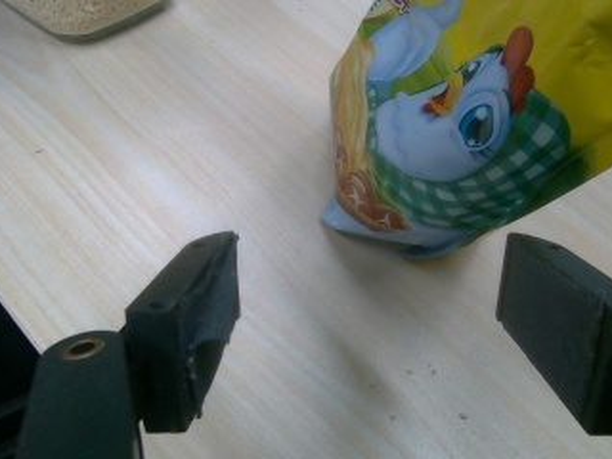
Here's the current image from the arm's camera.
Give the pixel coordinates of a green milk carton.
green milk carton not found

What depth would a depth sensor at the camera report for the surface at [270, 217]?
approx. 16.8cm

